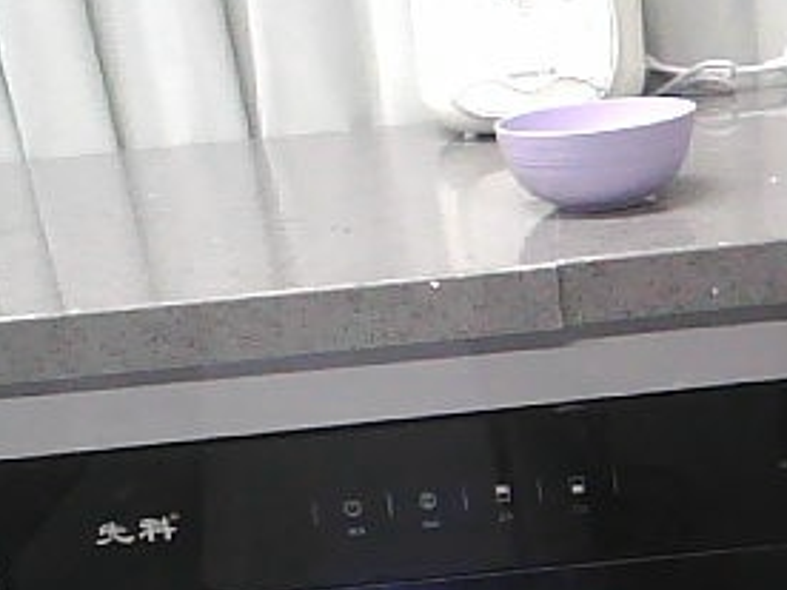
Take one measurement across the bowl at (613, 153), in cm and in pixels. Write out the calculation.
Actual size ≈ 11.8 cm
Edge pixels: (503, 153), (685, 153)
Size in the image = 685 − 503 = 182 px
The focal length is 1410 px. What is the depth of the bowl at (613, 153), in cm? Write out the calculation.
Distance from the camera = focal length × actual size / size in the image = 1410 × 11.8 / 182 = 91.4 cm
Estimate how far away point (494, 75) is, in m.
1.22
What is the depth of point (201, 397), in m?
0.86
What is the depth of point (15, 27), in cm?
137.8
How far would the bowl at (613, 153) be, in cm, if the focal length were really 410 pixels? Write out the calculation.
Distance from the camera = focal length × actual size / size in the image = 410 × 11.8 / 182 = 26.6 cm
